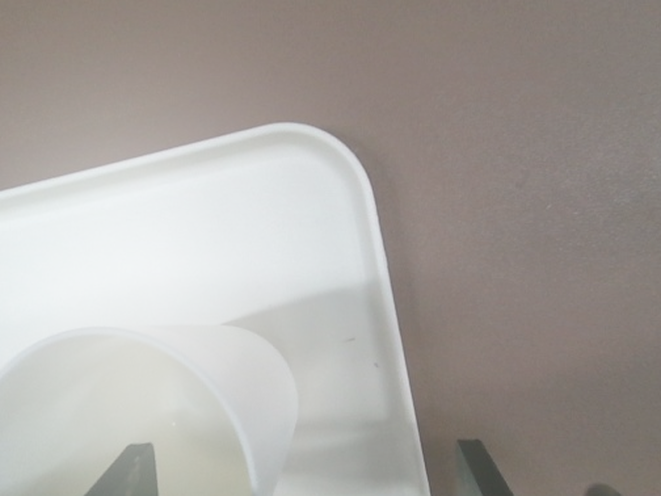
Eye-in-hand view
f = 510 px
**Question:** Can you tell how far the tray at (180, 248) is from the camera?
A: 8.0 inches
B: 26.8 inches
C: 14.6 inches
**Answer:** A

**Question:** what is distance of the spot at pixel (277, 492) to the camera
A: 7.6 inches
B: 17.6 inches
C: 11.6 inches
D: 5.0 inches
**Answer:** A

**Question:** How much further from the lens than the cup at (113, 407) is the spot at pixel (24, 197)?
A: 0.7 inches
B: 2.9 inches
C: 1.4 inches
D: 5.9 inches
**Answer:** C

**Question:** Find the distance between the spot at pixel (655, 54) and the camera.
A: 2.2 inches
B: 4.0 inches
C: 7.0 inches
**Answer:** C

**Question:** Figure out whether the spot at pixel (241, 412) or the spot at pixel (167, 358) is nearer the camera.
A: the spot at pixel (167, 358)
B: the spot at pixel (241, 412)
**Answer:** B

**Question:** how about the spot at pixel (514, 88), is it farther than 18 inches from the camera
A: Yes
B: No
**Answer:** B

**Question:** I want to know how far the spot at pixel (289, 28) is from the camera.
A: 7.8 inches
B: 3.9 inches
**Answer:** A

